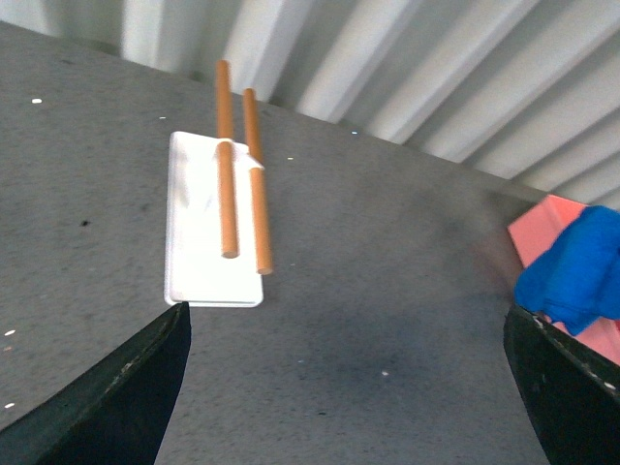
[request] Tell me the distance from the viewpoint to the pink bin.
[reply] 75.4 centimetres
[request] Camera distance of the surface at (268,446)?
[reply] 38.5 centimetres
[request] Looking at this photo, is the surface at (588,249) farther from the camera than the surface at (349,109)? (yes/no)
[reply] no
